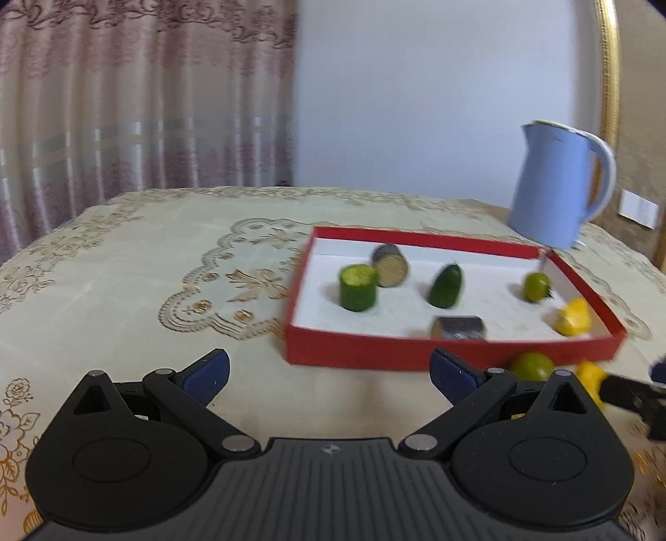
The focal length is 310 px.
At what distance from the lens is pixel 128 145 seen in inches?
27.22

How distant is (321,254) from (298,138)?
3.662 ft

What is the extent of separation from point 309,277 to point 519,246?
27.1 cm

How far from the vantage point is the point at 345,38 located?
1.008 metres

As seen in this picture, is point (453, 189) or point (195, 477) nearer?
point (195, 477)

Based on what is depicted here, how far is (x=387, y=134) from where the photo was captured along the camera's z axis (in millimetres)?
1145

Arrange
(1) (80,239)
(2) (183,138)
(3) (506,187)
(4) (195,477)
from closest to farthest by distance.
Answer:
(4) (195,477) < (1) (80,239) < (2) (183,138) < (3) (506,187)

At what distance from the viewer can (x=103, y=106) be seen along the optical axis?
0.594 meters

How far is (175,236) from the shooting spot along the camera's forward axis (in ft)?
1.313

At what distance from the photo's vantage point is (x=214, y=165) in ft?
3.233

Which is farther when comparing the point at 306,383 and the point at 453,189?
the point at 453,189

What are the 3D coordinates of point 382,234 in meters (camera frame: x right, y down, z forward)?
(0.059, -0.049, 0.352)

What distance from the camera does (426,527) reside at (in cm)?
3.7

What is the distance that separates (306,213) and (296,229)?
7.9 centimetres

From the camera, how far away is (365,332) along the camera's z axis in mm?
243

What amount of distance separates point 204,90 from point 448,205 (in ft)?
2.742

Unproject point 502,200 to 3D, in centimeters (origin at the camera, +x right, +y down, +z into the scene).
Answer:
(69.1, -30.8, 109.5)

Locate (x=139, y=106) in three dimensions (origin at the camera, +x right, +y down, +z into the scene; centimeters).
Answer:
(-54.4, -48.3, 66.2)

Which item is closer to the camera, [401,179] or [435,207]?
[435,207]

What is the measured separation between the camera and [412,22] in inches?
34.55

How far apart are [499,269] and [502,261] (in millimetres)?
12

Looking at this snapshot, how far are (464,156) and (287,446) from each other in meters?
1.251

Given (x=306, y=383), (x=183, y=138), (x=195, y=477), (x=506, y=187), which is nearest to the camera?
(x=195, y=477)
